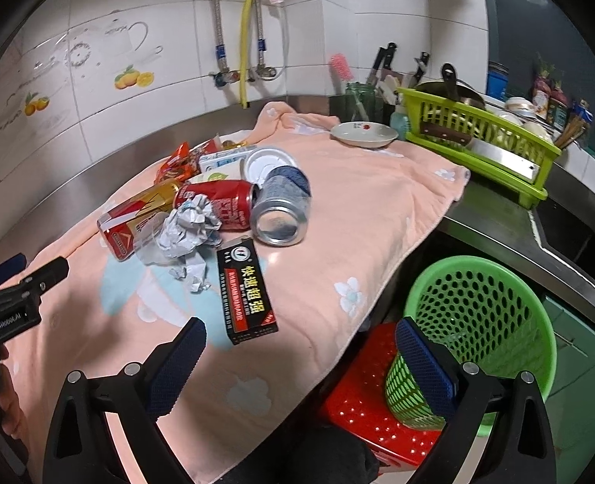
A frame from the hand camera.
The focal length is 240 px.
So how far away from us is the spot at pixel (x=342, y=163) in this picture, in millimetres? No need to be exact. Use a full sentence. The estimated depth of the spot at pixel (x=342, y=163) from the camera is 467 millimeters.
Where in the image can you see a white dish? (x=365, y=134)
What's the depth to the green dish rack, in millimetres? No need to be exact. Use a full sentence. From the lens, the green dish rack is about 376 millimeters away.
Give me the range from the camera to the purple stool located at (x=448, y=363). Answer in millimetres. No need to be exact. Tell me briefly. No purple stool in view, so I can't say.
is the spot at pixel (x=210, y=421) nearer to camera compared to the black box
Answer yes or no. yes
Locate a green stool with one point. I can't answer that: there isn't a green stool in the photo.
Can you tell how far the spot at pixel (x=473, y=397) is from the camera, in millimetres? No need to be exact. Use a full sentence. From the look of it, the spot at pixel (x=473, y=397) is 45 millimeters from the camera.
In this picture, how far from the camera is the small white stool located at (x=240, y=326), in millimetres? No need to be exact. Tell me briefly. I don't see a small white stool.
